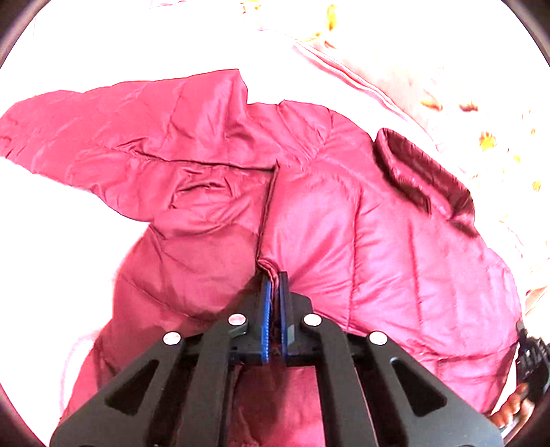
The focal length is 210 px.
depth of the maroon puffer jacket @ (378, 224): 0.169 meters
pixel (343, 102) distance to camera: 0.328 meters
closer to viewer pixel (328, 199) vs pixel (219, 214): pixel (219, 214)
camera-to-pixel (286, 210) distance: 0.140 meters
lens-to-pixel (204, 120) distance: 0.159 meters
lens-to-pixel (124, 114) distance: 0.145 meters
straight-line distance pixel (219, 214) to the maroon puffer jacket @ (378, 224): 0.132 meters
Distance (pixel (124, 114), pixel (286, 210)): 0.180 meters
